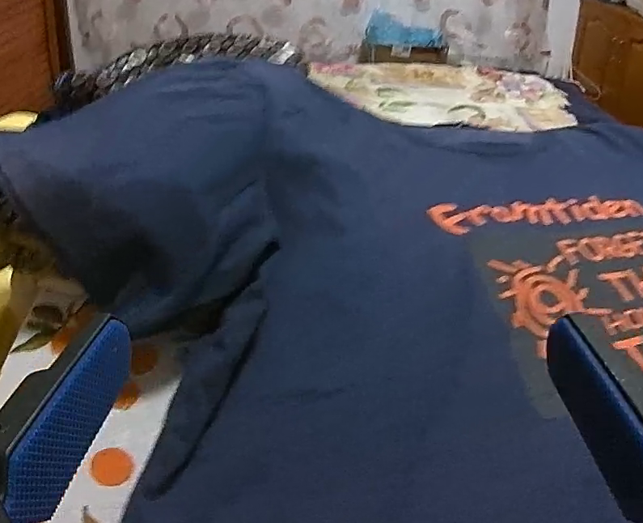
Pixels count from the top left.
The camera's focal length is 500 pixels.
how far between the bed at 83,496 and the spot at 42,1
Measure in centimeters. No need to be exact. That's roughly 116cm.
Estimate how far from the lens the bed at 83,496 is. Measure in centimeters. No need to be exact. 18cm from the camera.
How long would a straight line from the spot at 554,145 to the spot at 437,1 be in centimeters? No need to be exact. I'd say 167cm.
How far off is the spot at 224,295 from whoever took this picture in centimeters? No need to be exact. About 26cm.
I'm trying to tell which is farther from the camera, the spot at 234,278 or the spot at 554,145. The spot at 554,145 is further away.
